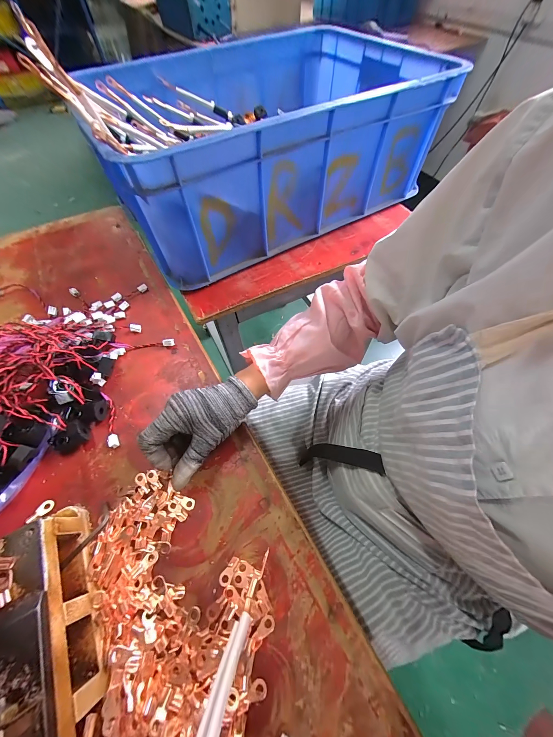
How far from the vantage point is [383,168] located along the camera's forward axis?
1.568ft

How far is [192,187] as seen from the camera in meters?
0.35

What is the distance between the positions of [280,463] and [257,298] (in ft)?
1.01

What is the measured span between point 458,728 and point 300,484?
0.78 m

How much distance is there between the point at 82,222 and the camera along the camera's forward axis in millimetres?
550

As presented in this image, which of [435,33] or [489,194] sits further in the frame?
[435,33]

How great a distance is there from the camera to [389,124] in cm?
40.9

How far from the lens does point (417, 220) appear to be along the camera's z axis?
22.4 cm

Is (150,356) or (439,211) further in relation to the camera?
(150,356)

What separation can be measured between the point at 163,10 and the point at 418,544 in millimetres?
2991

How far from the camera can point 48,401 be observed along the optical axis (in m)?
0.33

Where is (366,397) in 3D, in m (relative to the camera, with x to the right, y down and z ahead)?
(0.136, 0.044, 0.397)

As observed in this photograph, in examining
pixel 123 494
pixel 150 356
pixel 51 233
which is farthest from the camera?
pixel 51 233

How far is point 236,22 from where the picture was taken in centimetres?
154.5

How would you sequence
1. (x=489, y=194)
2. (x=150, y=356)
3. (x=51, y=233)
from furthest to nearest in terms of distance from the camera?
(x=51, y=233) > (x=150, y=356) > (x=489, y=194)

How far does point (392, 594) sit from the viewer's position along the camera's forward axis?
330 millimetres

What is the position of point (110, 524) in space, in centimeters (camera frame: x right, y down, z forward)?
(-17.3, 16.2, 27.3)

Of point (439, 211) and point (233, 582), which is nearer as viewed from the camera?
point (439, 211)

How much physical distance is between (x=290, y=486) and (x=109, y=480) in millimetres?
303

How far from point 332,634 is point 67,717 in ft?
0.65

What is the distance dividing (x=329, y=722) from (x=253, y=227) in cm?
57.4

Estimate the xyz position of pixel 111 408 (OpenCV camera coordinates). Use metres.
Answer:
(-0.213, 0.052, 0.339)

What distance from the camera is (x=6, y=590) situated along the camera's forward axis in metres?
0.20
